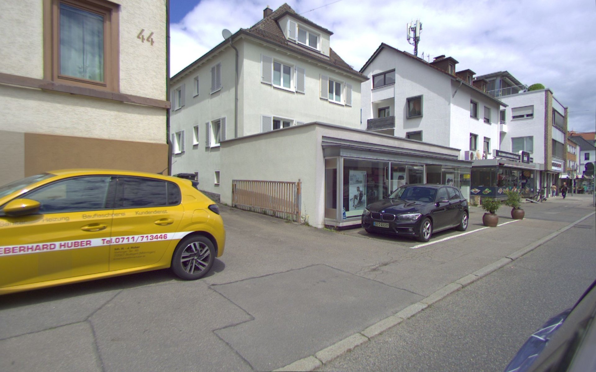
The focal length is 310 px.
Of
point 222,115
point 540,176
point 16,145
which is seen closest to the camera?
point 16,145

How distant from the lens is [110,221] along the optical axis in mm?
3588

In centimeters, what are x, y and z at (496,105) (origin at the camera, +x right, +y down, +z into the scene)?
(1912, -699, 2906)

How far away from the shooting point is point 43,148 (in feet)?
16.5

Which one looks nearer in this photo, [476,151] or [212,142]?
[212,142]

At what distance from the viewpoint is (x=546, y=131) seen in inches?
1235

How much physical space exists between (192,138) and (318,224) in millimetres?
12238

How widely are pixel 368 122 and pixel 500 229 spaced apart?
18.5 m

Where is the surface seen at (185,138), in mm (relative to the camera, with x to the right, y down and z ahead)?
(-6865, -2693, 19521)

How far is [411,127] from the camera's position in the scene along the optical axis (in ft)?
82.4

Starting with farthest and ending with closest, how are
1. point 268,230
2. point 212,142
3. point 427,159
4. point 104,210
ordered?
point 212,142, point 427,159, point 268,230, point 104,210

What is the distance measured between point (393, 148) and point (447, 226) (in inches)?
160

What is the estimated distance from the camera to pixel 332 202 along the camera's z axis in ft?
34.2

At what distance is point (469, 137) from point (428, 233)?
20.2m

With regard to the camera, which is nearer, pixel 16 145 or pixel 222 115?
pixel 16 145

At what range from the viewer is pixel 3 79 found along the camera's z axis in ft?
15.3

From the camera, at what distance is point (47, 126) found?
510 cm

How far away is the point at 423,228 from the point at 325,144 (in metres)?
3.56

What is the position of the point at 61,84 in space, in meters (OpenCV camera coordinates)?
(-3.87, -1.57, 5.12)

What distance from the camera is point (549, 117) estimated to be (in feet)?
102

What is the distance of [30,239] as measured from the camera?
10.2ft

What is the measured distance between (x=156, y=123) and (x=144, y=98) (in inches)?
20.1
